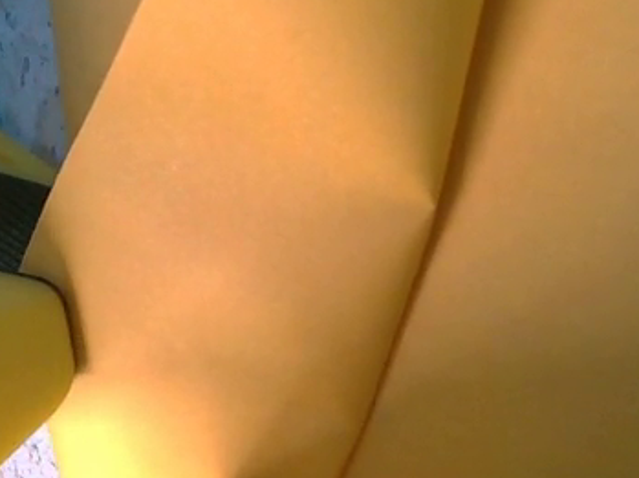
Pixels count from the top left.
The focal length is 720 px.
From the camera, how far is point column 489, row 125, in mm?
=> 66 mm
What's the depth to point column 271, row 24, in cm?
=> 6.6 cm
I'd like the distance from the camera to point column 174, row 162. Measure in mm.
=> 74 mm
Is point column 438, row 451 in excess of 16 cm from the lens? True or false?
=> False
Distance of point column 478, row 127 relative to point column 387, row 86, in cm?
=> 0.9 cm
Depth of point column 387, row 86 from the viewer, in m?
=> 0.065 m
